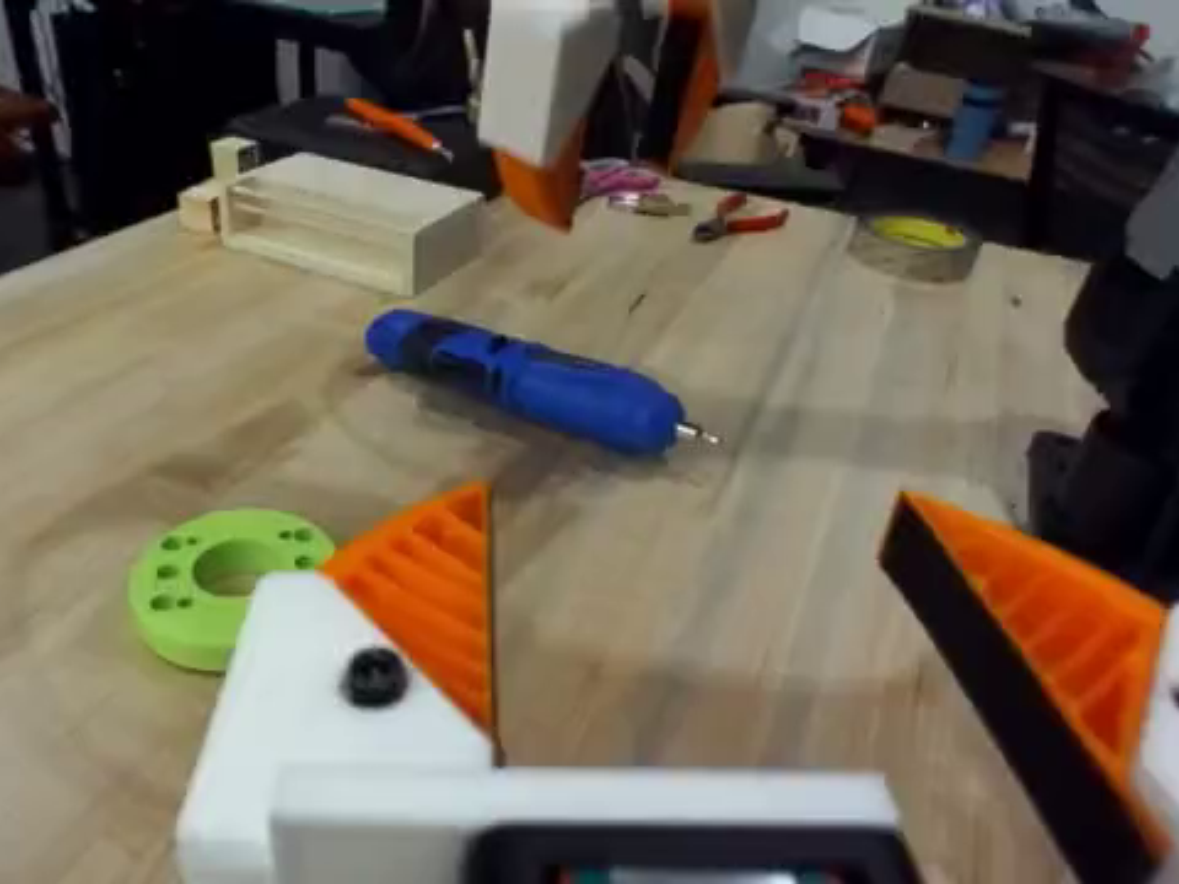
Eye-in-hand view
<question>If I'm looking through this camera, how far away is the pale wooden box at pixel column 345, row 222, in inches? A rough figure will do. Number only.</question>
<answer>28</answer>
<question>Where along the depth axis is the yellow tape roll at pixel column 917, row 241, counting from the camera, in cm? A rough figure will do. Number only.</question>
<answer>78</answer>
